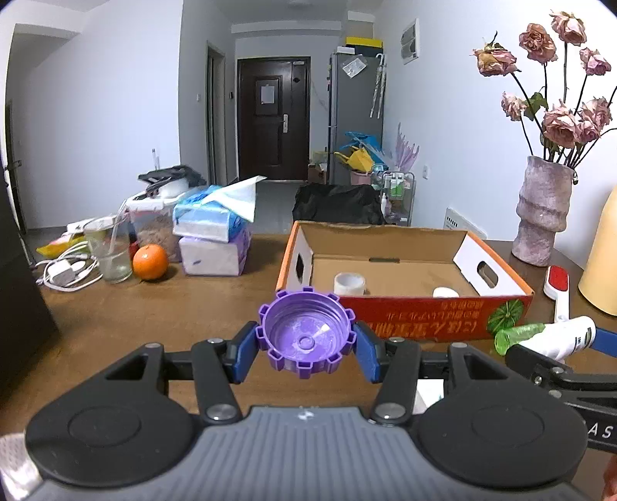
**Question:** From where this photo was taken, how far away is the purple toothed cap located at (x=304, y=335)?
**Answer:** 16 cm.

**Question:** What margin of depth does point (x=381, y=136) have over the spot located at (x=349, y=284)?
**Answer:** 240 cm.

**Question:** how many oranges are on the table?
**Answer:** There is one orange on the table.

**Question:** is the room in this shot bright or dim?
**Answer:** Bright, evenly lit

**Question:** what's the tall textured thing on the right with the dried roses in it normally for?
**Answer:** It's a vase, used to hold and display flowers.

